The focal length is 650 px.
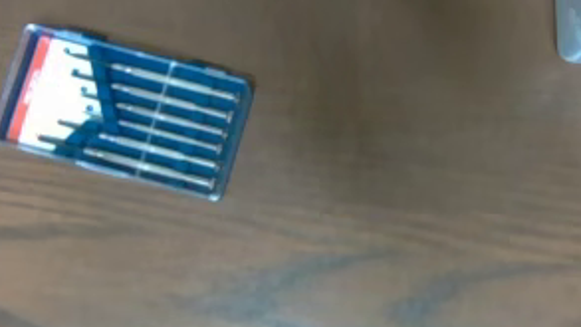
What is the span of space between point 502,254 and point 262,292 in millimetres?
137

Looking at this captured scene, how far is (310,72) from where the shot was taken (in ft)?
1.253

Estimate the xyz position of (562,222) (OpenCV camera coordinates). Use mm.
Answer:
(157, 34, 354)

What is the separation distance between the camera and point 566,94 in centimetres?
36.7

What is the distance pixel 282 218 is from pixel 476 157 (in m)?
0.117

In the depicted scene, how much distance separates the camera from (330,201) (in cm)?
36.8

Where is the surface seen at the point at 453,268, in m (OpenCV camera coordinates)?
(0.093, 0.060, 0.356)

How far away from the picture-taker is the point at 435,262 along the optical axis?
35.7 cm

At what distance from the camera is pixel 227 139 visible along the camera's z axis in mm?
377

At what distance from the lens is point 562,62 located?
0.370m

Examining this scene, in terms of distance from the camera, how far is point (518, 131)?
36.5 centimetres

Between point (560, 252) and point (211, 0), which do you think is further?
point (211, 0)

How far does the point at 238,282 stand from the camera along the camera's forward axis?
0.365 meters

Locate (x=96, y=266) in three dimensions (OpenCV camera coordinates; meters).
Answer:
(-0.105, 0.057, 0.373)

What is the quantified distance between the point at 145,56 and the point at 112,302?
0.139 m

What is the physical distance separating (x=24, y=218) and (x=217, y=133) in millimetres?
116

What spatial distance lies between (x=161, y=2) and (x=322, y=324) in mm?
209

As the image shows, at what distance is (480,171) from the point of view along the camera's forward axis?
0.363 meters

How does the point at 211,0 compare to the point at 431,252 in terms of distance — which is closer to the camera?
the point at 431,252

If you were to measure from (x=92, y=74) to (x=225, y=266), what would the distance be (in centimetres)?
13.3

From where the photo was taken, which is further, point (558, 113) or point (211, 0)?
point (211, 0)
